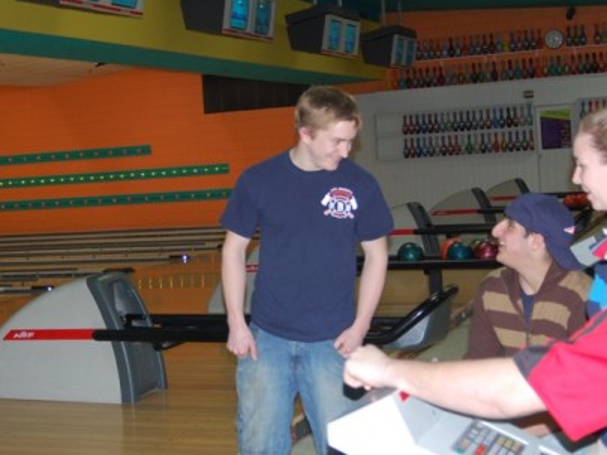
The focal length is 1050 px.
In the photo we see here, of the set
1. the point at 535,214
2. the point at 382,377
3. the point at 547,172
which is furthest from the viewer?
the point at 547,172

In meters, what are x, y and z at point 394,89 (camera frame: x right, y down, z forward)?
(1.13, -1.72, 13.02)

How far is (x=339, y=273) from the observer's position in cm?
301

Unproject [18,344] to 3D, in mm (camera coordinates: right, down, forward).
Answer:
(-1402, 580, 5121)

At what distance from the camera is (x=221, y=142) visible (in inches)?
535

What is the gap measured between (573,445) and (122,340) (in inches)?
122

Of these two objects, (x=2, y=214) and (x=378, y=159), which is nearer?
(x=378, y=159)

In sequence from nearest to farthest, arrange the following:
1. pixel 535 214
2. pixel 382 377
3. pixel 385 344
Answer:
pixel 382 377 < pixel 535 214 < pixel 385 344

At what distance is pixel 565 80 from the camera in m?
12.1

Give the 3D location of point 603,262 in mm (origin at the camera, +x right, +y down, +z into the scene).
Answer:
(619, 72, 2206)

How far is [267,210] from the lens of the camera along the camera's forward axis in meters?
2.96

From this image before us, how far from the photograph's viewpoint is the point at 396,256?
22.8 feet

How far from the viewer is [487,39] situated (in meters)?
12.7

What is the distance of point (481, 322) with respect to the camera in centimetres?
279

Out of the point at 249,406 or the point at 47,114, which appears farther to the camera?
the point at 47,114

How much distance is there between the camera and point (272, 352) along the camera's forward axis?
9.79ft

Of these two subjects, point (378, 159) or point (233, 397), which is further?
point (378, 159)

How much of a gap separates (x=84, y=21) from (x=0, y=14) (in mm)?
811

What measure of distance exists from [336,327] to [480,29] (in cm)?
1034

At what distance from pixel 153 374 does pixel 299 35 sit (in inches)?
179

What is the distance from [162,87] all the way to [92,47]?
7394 mm

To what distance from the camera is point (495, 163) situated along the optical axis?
12.4 metres

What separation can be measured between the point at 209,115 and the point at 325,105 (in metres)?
10.9
